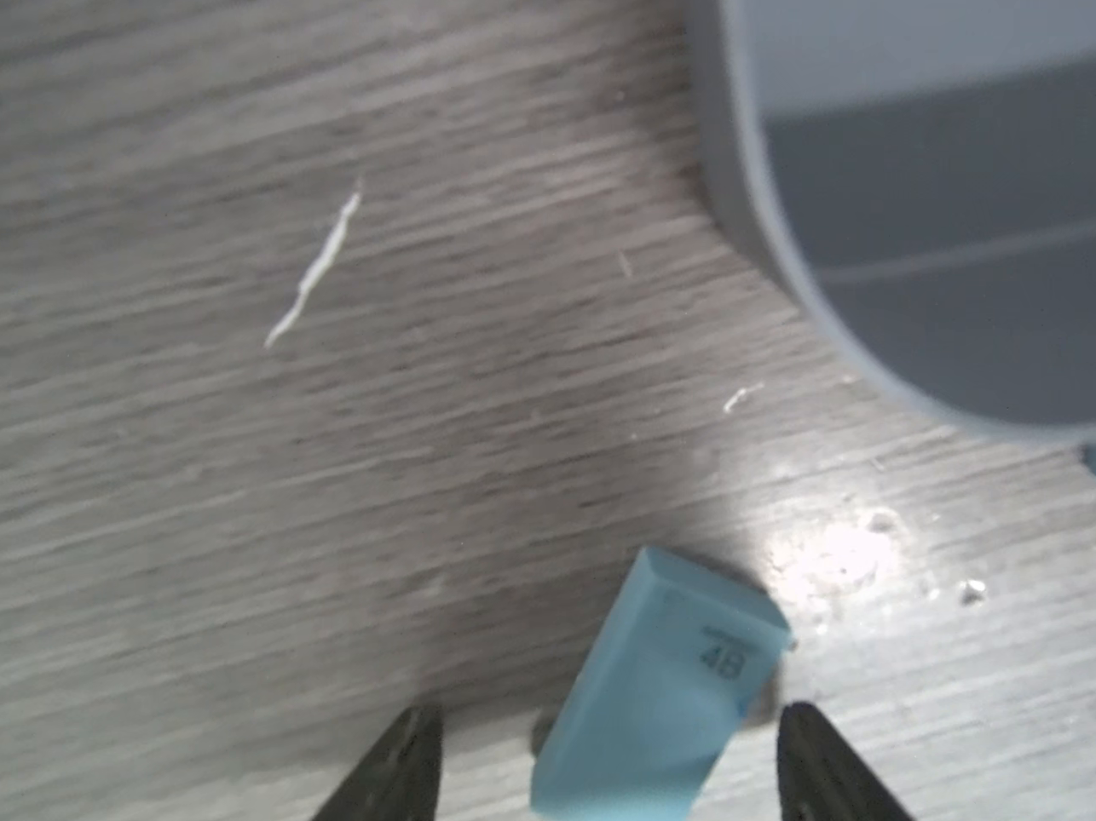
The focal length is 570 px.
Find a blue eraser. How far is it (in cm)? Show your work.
Pixel: (695, 638)
Opposite edges: (582, 670), (726, 741)
Apparent size = √((726 − 582)² + (741 − 670)²) = 161 px
True size ≈ 2.4 cm
Depth = focal length × true size / apparent size = 570 × 2.4 / 161 = 8.5 cm
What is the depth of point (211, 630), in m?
0.089
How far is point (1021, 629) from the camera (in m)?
0.099
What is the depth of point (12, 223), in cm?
7.3
